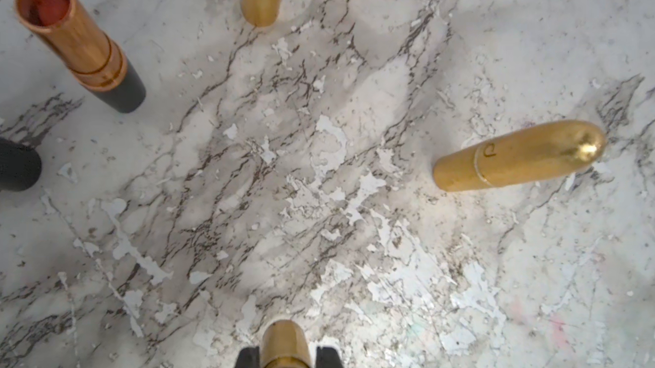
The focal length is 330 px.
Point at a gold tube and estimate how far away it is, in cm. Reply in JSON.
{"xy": [548, 150], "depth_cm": 11.1}
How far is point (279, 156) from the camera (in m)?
0.162
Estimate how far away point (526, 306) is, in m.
0.168
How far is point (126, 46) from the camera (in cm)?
15.9
